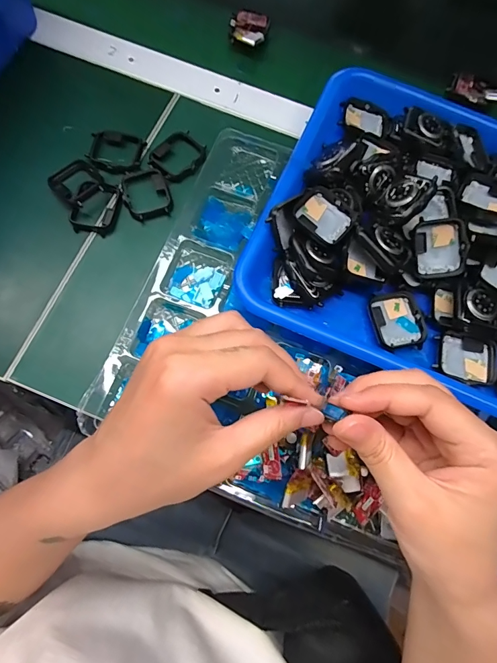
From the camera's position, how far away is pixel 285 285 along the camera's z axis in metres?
0.289

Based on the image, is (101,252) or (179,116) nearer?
(101,252)

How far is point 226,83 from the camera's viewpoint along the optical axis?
1.222 ft

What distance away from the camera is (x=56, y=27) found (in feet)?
1.270

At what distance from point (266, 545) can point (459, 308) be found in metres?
0.324

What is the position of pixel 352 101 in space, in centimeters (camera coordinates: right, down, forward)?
(9.1, -19.9, 34.0)

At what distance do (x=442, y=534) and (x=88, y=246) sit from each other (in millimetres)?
307

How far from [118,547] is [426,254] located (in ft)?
1.227

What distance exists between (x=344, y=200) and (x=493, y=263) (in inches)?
4.76

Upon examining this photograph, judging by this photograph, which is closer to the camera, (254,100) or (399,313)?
(399,313)

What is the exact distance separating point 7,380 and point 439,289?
0.330 metres

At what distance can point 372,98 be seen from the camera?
0.340 meters

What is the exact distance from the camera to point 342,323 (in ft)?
0.961

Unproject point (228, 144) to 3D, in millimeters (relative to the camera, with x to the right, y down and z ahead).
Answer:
(-17, -164, 345)

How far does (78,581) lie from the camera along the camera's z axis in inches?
10.98

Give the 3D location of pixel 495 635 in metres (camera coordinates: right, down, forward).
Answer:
(0.125, 0.153, 0.198)

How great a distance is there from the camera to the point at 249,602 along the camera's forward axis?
0.338 meters

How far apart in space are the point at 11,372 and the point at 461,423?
0.294 m

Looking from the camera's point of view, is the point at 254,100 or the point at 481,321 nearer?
the point at 481,321

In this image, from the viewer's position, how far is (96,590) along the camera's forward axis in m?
0.274

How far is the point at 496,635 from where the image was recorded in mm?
198

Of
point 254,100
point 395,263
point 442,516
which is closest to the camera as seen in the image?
point 442,516

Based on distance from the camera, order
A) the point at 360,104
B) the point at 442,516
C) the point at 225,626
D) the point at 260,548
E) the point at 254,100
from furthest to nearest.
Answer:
the point at 260,548 → the point at 254,100 → the point at 360,104 → the point at 225,626 → the point at 442,516
